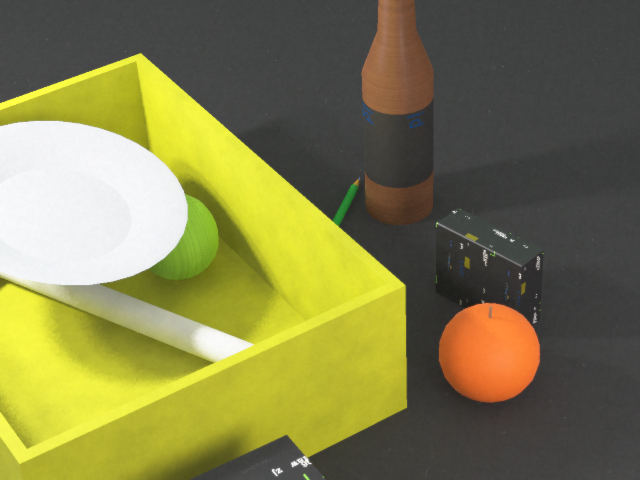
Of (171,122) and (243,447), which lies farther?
(171,122)

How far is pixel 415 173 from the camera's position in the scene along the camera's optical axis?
4.380 feet

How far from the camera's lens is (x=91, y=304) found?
126.4cm

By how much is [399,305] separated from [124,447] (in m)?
0.224

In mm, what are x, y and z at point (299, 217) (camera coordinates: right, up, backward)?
(-16, 17, -1200)

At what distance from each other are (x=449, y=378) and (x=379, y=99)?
0.257 meters

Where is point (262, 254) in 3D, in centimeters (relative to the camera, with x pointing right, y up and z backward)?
(-4.7, -1.2, -129.0)

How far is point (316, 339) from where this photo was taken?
3.566 ft

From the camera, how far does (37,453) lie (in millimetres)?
994

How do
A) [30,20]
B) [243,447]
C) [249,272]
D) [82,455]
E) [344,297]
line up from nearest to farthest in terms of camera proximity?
[82,455], [243,447], [344,297], [249,272], [30,20]

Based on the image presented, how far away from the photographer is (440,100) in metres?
1.520

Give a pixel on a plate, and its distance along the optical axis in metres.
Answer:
[83, 204], 1.272 metres

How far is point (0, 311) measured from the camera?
4.234ft

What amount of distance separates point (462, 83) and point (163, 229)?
421 millimetres

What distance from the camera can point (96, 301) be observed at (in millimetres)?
1262

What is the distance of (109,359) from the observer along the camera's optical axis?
123.8 cm

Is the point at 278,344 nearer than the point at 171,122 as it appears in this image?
Yes

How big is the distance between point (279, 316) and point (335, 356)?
17.0cm
